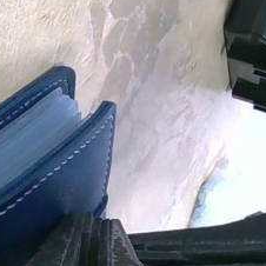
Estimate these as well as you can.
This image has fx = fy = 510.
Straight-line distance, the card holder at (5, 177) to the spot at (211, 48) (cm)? 25.6 centimetres
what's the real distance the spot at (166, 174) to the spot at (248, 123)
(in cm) 44.3 centimetres
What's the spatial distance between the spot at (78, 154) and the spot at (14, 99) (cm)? 2.4 centimetres
